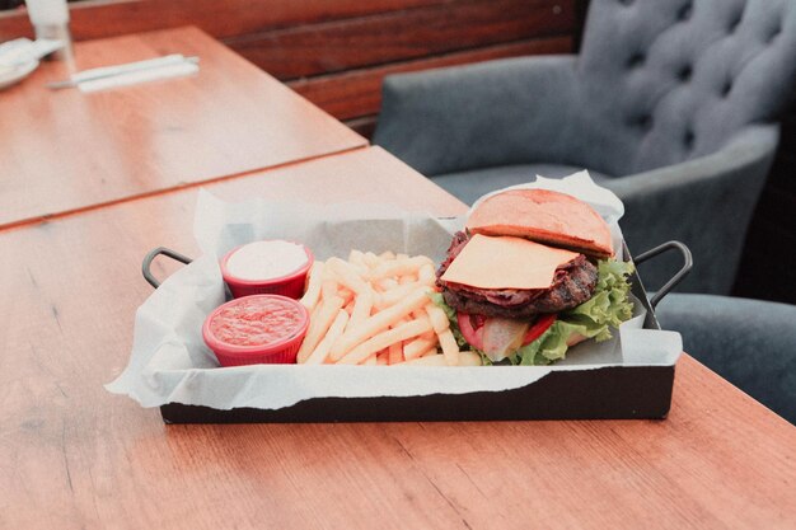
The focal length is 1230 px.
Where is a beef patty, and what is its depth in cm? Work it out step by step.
Location: (520, 299)
Endpoints: (440, 287), (593, 290)
Apparent span = sqrt((593 - 440)^2 + (290 - 287)^2) = 153 px
Real span ≈ 10.1 cm
Depth = focal length * real span / apparent span = 1230 * 10.1 / 153 = 81.2 cm
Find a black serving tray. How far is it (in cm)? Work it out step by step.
Location: (482, 406)
Endpoints: (162, 409), (673, 375)
Apparent span = sqrt((673 - 162)^2 + (409 - 375)^2) = 512 px
Real span ≈ 32.8 cm
Depth = focal length * real span / apparent span = 1230 * 32.8 / 512 = 78.8 cm
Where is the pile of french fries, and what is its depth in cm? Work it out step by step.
Location: (377, 314)
Endpoints: (301, 298), (480, 359)
Apparent span = sqrt((480 - 301)^2 + (359 - 298)^2) = 189 px
Real span ≈ 13.1 cm
Depth = focal length * real span / apparent span = 1230 * 13.1 / 189 = 85.3 cm
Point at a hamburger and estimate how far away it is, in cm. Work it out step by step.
Location: (532, 278)
Endpoints: (435, 296), (631, 263)
Apparent span = sqrt((631 - 435)^2 + (296 - 263)^2) = 199 px
Real span ≈ 13.4 cm
Depth = focal length * real span / apparent span = 1230 * 13.4 / 199 = 82.8 cm
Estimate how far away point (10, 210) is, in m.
1.121
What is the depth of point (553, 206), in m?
0.873
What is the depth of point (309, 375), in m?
0.782
